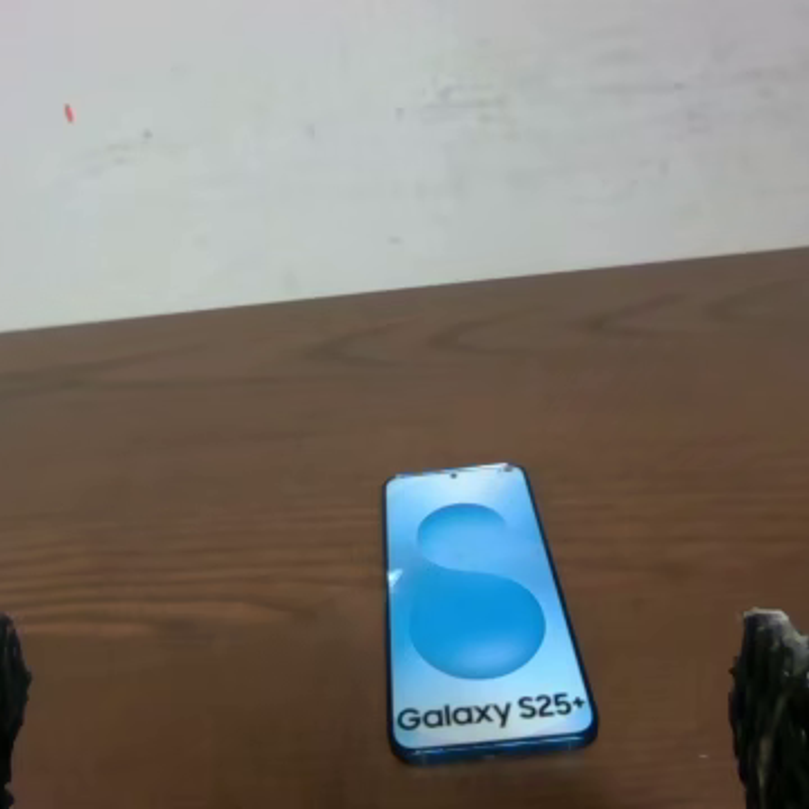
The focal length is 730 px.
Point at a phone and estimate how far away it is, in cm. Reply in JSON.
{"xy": [488, 693], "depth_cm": 26.9}
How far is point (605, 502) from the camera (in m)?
0.365
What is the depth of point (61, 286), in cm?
59.9
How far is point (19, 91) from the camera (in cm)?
52.4
